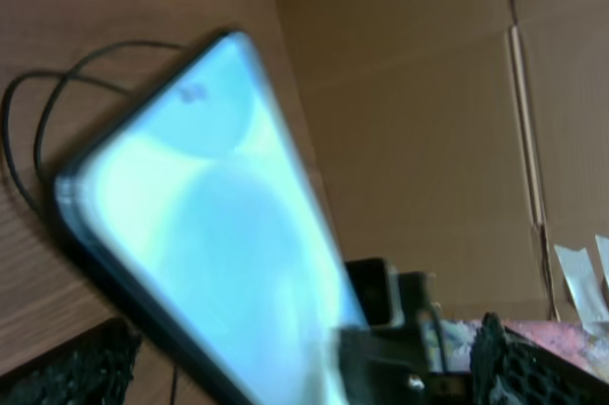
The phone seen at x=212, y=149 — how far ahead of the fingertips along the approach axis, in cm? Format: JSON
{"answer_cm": 0.6}
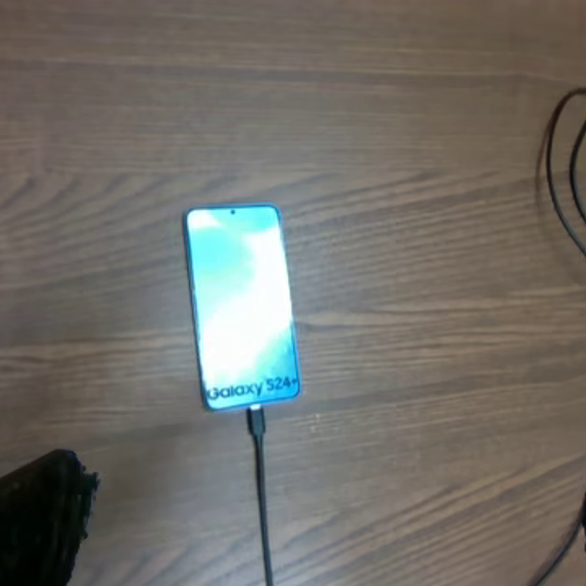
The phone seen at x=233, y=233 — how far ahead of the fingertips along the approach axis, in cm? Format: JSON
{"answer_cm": 32.3}
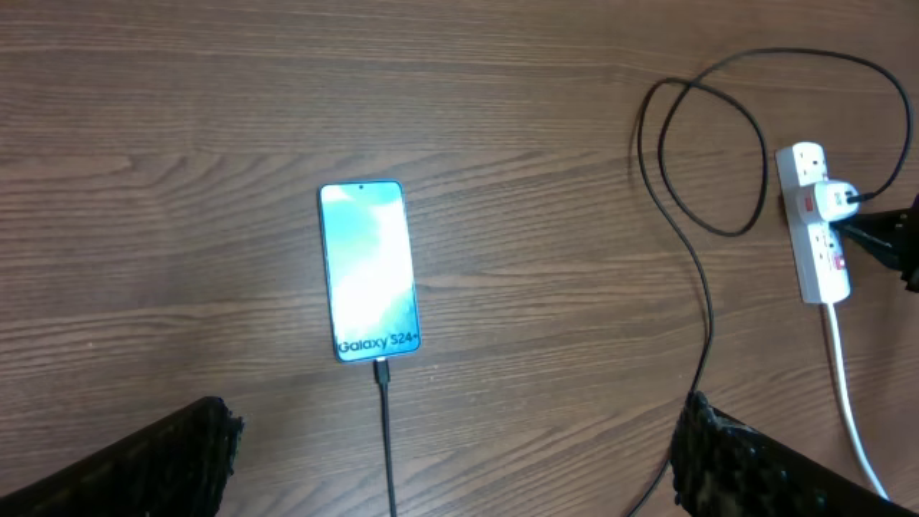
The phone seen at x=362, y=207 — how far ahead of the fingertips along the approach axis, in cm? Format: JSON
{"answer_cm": 32.2}
